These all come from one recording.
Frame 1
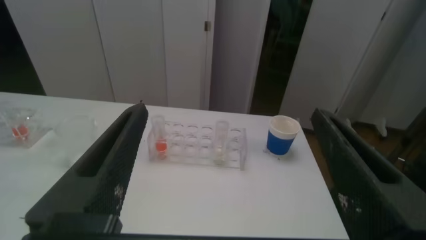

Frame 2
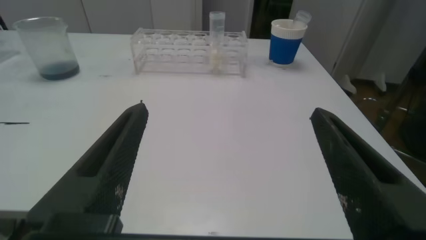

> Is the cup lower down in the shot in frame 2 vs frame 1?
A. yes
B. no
B
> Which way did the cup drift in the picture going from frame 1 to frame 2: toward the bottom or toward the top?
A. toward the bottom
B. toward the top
B
